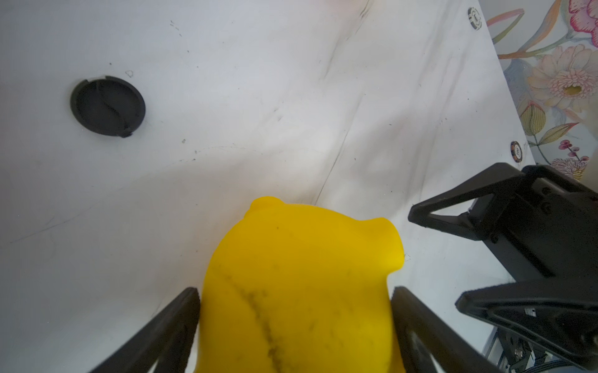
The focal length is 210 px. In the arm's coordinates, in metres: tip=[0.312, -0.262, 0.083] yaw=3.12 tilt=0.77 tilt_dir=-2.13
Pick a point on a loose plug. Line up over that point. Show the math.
Loose plug: pixel (108, 106)
Spot straight below the gripper: (296, 300)
Error right in the picture ≈ -0.095 m
Error up in the picture ≈ 0.099 m
Picture right, in the arm's axes = (cos(yaw), sin(yaw)) = (cos(3.12), sin(3.12)) = (-1.000, 0.022)
Picture up, in the arm's axes = (-sin(yaw), cos(yaw)) = (-0.022, -1.000)
Move = error right × picture right + error up × picture up = -0.095 × (-1.000, 0.022) + 0.099 × (-0.022, -1.000) = (0.093, -0.101) m
Target = tip + move = (0.312, -0.262) + (0.093, -0.101) = (0.405, -0.363) m
Distance to move = √(0.093² + (-0.101)²) = 0.137 m
Lined up to begin with (within 0.02 m)? 0.137 ≥ 0.02, so no
